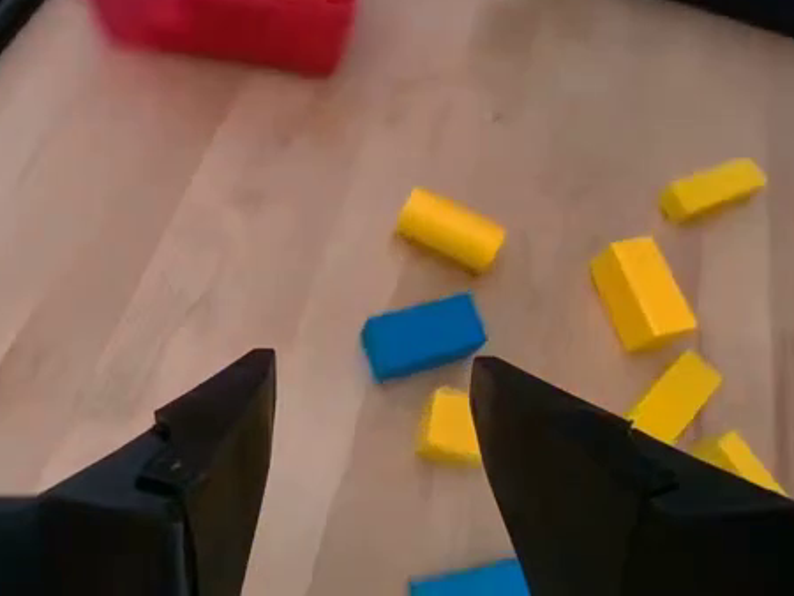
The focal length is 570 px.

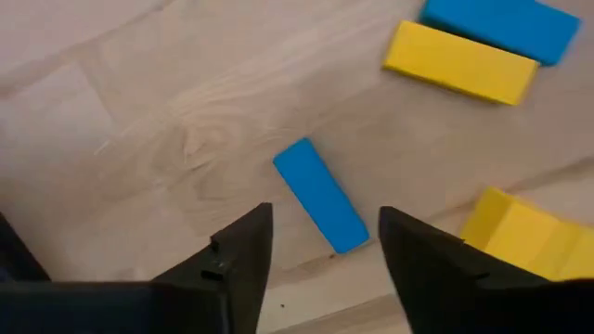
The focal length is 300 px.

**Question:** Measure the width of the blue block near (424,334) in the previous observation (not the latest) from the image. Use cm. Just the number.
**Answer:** 3.4

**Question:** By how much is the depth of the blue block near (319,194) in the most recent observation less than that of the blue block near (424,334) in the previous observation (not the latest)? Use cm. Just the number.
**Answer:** 11.7

